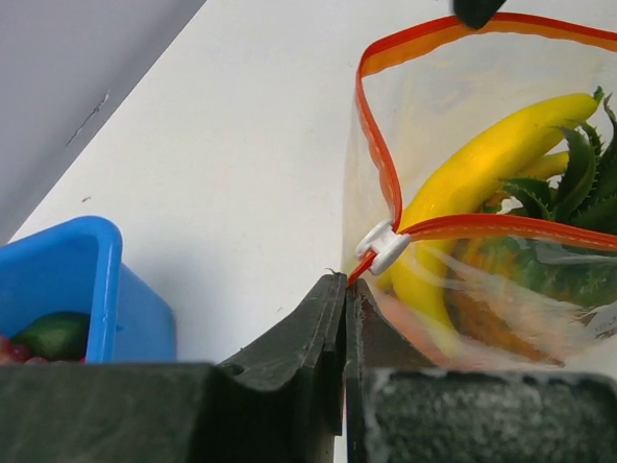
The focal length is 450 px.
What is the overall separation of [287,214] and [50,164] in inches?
15.21

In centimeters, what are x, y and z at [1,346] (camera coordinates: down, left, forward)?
(9.7, 25.6, 40.9)

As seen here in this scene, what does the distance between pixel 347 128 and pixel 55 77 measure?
41.2cm

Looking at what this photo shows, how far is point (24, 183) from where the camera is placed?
0.646 m

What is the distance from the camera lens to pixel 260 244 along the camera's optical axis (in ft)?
1.537

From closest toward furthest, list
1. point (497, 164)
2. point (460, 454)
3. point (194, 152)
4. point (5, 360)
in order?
point (460, 454) → point (497, 164) → point (5, 360) → point (194, 152)

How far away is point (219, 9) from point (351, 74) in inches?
11.55

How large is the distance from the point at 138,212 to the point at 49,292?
14.7cm

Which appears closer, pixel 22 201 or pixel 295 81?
pixel 295 81

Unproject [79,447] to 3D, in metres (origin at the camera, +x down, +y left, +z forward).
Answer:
(0.015, 0.015, 0.032)

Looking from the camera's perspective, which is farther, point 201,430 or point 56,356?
point 56,356

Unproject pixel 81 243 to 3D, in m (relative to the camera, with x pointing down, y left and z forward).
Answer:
(0.010, 0.183, 0.390)

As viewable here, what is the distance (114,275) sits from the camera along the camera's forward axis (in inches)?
13.72

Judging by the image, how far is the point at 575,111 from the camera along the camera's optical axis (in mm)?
201

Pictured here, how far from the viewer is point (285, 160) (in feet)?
1.682

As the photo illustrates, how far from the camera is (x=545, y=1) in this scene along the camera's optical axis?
48.9cm

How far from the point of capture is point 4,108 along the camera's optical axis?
604mm

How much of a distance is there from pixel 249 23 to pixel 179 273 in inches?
15.41

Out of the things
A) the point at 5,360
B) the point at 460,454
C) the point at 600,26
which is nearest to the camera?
the point at 460,454

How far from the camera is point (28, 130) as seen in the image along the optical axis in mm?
634

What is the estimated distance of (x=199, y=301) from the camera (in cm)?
46.1

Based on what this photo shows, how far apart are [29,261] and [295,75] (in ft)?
1.166

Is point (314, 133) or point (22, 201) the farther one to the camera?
point (22, 201)
